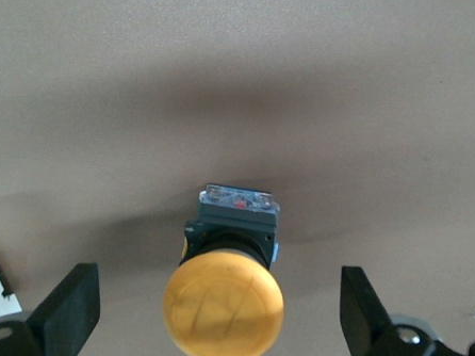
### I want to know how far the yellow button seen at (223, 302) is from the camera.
Around 13 centimetres

